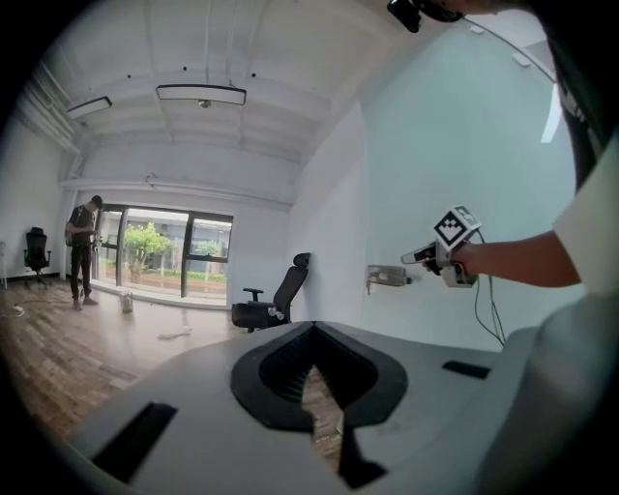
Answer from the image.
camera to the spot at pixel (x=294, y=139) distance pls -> ~2.51m
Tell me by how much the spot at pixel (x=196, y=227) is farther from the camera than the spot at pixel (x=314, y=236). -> ~0.94m
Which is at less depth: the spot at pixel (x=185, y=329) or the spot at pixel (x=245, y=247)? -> the spot at pixel (x=185, y=329)
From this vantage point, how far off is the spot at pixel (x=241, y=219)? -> ~2.64m
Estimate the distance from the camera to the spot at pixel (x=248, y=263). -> ~2.65m
